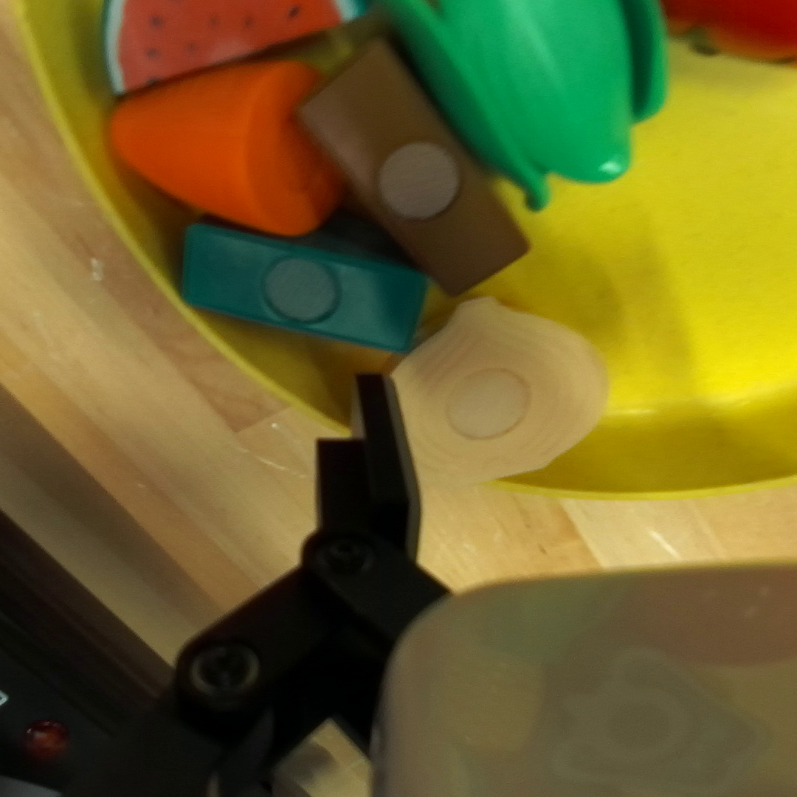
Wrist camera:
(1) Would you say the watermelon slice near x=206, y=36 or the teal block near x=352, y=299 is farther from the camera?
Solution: The teal block.
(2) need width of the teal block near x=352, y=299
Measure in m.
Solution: Approx. 0.021 metres.
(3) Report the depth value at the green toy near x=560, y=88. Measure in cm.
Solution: Approx. 13.7 centimetres.
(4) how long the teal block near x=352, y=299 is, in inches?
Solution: Approx. 2.0 inches.
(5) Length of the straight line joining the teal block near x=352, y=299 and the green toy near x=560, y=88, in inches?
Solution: Approx. 2.2 inches.
